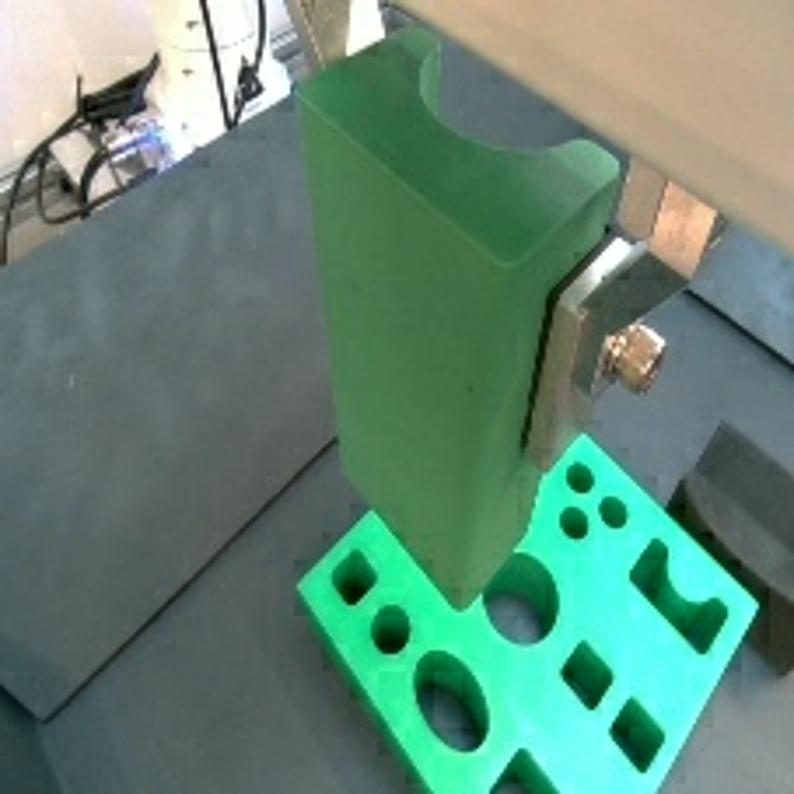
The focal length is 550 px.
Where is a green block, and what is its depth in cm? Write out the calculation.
Position in the image: (585, 722)
Endpoints: (404, 756), (702, 553)
Apparent size = √((702 - 404)² + (756 - 553)²) = 361 px
Real size ≈ 23.5 cm
Distance = focal length · real size / apparent size = 550 · 23.5 / 361 = 35.8 cm
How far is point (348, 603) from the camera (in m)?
0.409
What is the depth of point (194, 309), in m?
0.562
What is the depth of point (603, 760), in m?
0.328
